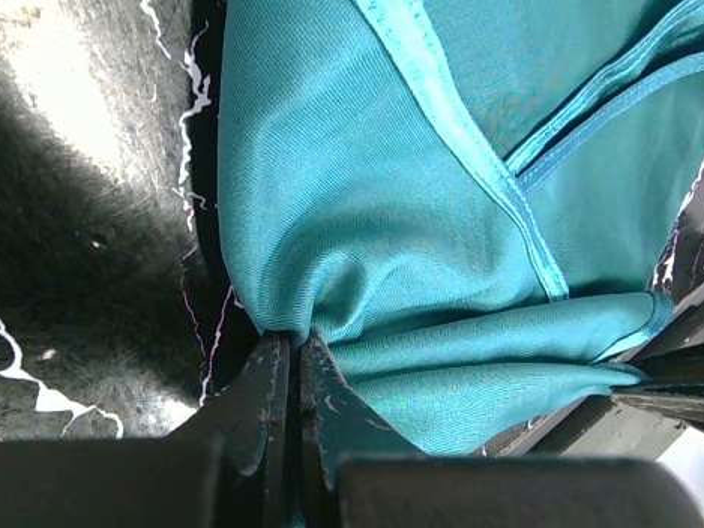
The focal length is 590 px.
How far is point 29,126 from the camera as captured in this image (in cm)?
9.5

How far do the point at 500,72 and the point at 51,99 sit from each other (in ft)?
0.367

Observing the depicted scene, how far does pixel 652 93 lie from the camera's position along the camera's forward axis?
0.206 metres

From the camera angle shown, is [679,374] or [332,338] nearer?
[332,338]

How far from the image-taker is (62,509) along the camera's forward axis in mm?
30

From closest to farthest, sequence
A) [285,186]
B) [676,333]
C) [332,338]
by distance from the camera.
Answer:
[285,186] < [332,338] < [676,333]

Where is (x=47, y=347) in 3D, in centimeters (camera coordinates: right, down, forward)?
(-6.1, 1.7, 11.3)

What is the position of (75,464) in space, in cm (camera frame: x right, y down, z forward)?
(-1.6, 1.1, 3.2)

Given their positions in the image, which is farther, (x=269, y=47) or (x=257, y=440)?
(x=269, y=47)

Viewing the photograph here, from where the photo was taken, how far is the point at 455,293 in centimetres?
17.1

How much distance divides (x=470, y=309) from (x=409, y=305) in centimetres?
2.9

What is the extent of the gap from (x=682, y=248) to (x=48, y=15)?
31.5cm

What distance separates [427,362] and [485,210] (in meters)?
0.047

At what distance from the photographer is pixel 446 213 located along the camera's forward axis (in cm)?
16.1

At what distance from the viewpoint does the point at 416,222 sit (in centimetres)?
15.4

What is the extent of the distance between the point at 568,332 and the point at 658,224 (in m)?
0.072

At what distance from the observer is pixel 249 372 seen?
110mm

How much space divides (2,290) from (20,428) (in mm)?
33

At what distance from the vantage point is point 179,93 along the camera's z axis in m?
0.110

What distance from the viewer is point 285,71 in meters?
0.112

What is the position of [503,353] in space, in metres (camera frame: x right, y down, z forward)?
(0.048, 0.029, 0.192)

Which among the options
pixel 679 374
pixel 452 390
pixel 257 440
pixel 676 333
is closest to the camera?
pixel 257 440

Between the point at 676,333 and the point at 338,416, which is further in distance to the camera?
the point at 676,333
